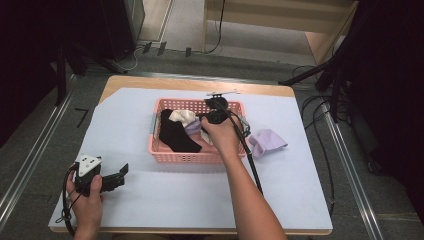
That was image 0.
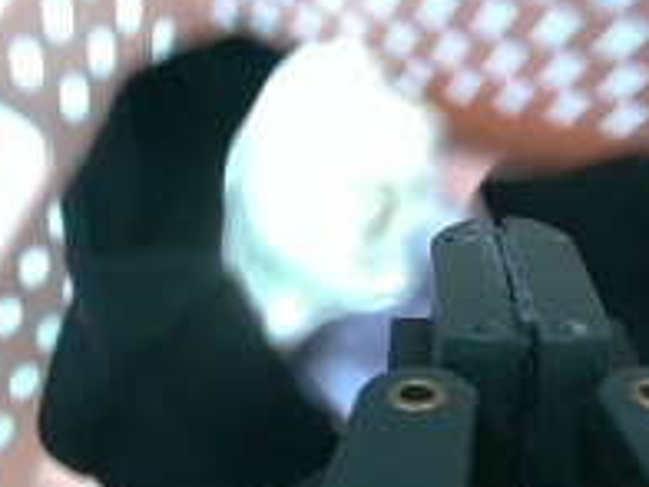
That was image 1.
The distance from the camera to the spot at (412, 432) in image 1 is 6.6 centimeters.
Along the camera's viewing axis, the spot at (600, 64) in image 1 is 15.7 centimeters out.
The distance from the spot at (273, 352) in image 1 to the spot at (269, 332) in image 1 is 0.5 centimeters.
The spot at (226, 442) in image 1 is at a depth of 17.4 centimeters.
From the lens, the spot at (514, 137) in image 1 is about 20.2 centimeters away.
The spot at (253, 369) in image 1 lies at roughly 17.1 centimeters from the camera.
